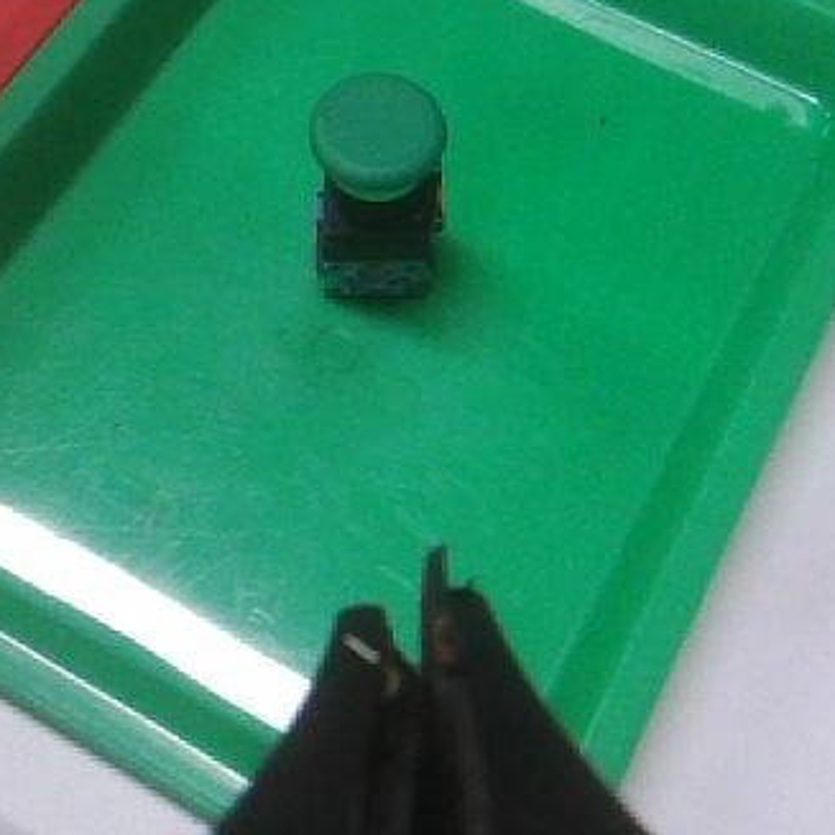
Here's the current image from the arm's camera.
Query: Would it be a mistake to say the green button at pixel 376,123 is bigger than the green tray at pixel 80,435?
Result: yes
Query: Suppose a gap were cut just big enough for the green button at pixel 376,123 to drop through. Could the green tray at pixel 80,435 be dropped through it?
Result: no
